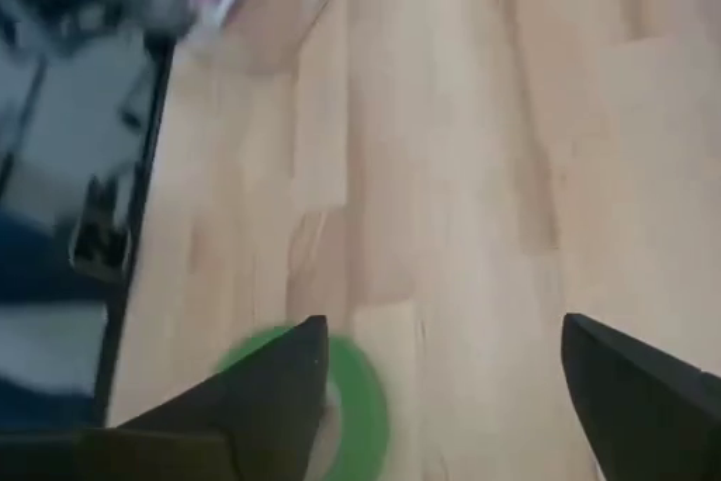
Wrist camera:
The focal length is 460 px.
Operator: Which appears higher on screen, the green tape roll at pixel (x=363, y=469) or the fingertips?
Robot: the fingertips
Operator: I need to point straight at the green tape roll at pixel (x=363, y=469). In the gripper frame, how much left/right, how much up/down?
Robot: 3.4cm to the left, then 14.4cm down
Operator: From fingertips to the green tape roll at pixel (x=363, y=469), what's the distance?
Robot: 17.9cm
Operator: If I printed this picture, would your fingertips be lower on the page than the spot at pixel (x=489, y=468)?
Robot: no
